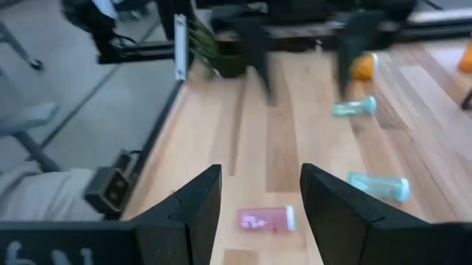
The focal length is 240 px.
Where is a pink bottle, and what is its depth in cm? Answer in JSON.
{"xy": [267, 219], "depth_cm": 28.0}
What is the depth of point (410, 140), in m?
0.345
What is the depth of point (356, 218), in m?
0.062
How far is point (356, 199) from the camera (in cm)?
7.0
